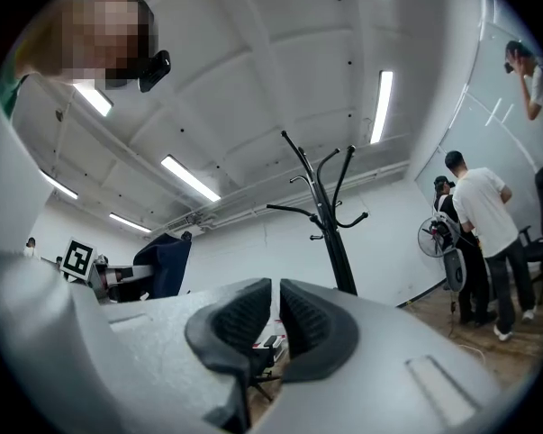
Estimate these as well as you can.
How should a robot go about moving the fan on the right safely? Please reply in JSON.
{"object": "fan", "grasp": "hold the stand, not the blade cage", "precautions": ["switch it off and unplug it first", "wait for the people beside it to step away", "keep it upright while moving"]}
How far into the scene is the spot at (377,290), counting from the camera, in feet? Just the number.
6.6
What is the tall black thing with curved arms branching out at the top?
It's a coat rack.
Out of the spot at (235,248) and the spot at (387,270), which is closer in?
spot at (387,270)
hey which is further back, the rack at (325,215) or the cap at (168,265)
rack
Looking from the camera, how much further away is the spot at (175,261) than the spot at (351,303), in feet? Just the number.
0.6
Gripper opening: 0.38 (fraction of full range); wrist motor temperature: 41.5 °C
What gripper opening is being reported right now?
The gripper opening is reported as 0.38 of its full range.
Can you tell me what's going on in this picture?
A fisheye view past a black gripper looks up into a white room with long ceiling lights, a coat stand and several people standing around.
